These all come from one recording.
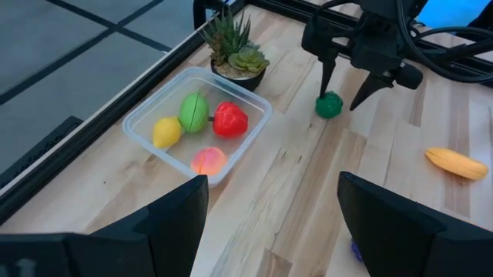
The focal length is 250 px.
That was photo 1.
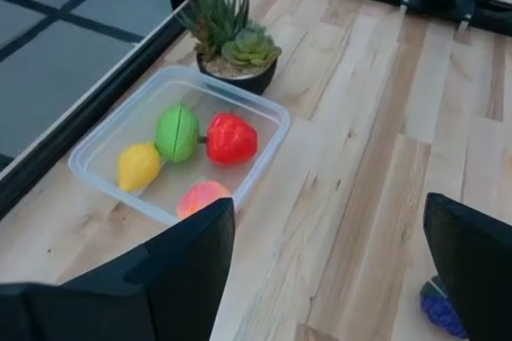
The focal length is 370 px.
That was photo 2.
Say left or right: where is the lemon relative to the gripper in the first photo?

Left.

